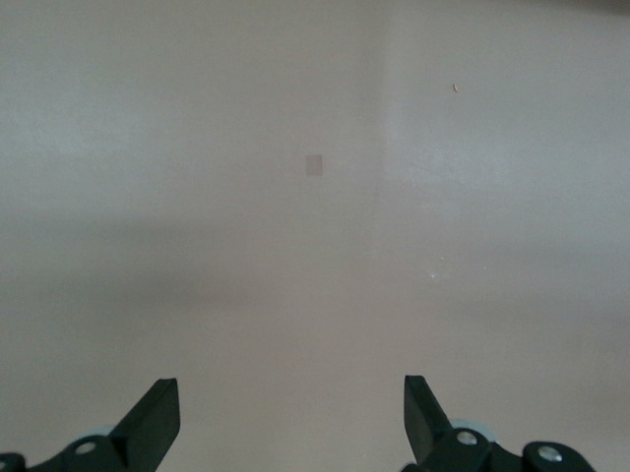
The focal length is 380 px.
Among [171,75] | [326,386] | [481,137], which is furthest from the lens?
[326,386]

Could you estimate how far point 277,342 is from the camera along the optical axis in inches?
23.10

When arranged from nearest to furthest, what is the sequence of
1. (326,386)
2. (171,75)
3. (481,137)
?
(171,75), (481,137), (326,386)

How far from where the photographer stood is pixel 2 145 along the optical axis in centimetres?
52.3

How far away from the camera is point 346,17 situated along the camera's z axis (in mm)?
521

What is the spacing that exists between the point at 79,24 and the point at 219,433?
2.056 ft

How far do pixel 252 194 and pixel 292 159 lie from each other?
7.6 cm

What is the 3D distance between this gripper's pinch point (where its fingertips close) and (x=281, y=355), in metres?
0.444

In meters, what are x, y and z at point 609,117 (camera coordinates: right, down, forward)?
(0.432, -0.182, 0.560)

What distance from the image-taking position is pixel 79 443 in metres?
0.103

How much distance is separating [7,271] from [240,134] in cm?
39.4

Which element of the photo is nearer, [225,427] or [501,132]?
[501,132]

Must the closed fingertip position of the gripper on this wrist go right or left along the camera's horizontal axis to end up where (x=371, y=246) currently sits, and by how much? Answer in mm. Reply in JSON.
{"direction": "right", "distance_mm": 90}

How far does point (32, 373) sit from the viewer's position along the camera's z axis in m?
0.573

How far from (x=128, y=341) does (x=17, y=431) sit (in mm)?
225

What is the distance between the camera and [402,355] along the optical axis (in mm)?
600

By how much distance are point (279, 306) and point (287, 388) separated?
0.447ft

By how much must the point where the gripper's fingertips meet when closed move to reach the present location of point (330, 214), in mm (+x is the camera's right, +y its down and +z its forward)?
(28, -100, 397)

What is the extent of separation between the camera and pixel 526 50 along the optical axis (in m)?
0.540

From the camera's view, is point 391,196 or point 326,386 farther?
point 326,386

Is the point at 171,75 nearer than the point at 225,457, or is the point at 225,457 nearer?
the point at 171,75

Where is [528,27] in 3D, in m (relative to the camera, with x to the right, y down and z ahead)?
(0.297, -0.302, 0.535)

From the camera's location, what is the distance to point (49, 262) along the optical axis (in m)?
0.550

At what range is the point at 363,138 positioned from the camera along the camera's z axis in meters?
0.547

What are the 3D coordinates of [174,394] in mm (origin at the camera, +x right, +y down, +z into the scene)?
(-57, 61, 150)

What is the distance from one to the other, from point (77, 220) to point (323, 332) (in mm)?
396

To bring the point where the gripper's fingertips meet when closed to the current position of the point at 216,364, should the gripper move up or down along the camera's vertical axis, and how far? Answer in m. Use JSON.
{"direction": "down", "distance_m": 0.129}
